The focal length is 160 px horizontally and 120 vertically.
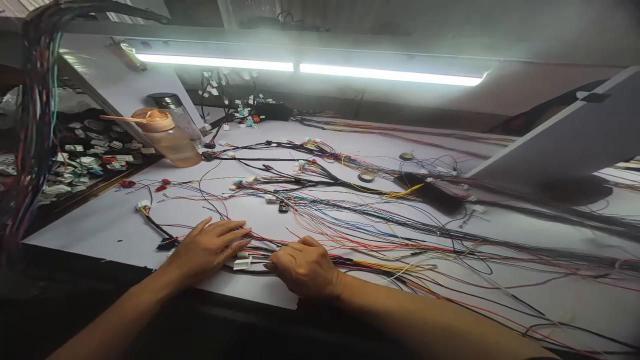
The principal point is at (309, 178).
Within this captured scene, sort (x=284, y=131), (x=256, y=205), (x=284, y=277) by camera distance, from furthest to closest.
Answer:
1. (x=284, y=131)
2. (x=256, y=205)
3. (x=284, y=277)

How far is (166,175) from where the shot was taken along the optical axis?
0.442 metres

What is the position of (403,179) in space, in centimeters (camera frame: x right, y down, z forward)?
(27.4, 0.2, 46.0)

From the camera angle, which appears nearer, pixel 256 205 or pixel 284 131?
pixel 256 205

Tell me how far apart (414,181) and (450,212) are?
0.421ft

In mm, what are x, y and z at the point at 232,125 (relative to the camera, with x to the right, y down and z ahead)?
(-348, -318, 715)

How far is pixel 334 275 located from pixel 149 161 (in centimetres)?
64.6

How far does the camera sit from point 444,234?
0.338m

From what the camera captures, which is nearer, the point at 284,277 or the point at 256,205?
the point at 284,277

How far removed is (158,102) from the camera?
41.5 cm

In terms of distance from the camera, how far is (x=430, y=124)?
1.450 metres

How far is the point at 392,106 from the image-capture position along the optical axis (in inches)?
56.15

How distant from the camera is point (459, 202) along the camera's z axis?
1.338ft

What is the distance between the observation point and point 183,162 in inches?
18.31

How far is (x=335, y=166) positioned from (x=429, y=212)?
0.941 ft

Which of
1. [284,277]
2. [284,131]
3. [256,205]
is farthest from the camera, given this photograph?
[284,131]

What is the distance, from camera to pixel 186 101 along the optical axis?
0.544m

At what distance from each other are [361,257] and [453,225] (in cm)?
25.0

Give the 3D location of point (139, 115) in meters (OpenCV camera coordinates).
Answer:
(-0.369, -0.182, 0.343)

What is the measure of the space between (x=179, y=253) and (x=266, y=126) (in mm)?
662

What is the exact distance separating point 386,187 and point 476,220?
0.220 metres

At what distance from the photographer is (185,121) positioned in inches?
18.90

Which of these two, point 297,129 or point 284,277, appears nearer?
point 284,277
